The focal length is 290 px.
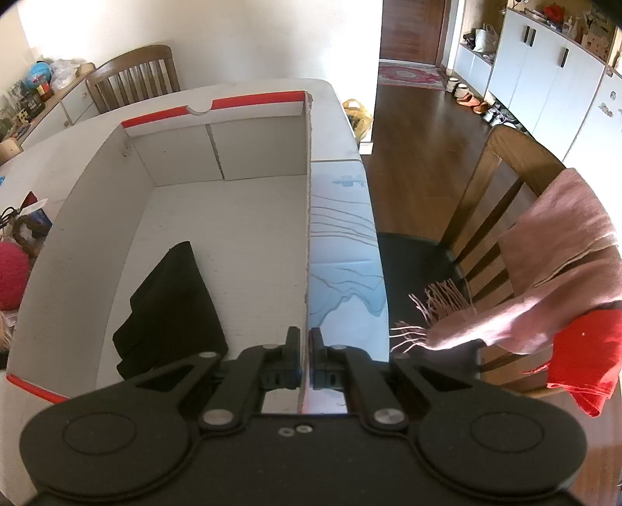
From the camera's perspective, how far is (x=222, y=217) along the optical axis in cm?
29.9

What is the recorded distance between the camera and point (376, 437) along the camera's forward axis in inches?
1.97

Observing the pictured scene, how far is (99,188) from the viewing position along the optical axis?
0.22 m

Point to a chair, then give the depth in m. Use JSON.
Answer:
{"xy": [477, 184], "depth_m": 0.501}

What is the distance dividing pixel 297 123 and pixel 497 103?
2401 mm

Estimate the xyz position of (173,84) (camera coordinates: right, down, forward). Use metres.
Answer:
(-0.566, -0.750, 0.955)

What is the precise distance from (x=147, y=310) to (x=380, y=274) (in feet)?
0.70

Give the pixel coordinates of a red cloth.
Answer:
(587, 354)

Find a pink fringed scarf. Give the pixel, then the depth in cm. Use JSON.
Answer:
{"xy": [552, 280], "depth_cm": 30.3}

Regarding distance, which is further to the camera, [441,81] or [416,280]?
[441,81]

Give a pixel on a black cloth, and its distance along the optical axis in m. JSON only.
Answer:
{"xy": [171, 308], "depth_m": 0.229}

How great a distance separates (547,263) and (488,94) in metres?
2.30

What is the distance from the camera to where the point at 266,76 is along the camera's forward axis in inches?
42.70

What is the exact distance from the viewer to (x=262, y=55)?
0.99 m

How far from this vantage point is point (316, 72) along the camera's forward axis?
3.549 feet

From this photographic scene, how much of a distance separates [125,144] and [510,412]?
0.36m

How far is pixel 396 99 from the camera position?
74.03 inches

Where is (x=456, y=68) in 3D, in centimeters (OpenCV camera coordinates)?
(143.7, -190.6, 209.5)

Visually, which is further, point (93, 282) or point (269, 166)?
point (269, 166)

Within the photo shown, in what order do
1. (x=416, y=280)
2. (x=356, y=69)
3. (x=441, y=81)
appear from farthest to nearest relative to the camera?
(x=441, y=81) > (x=356, y=69) > (x=416, y=280)

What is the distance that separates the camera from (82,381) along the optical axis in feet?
0.57
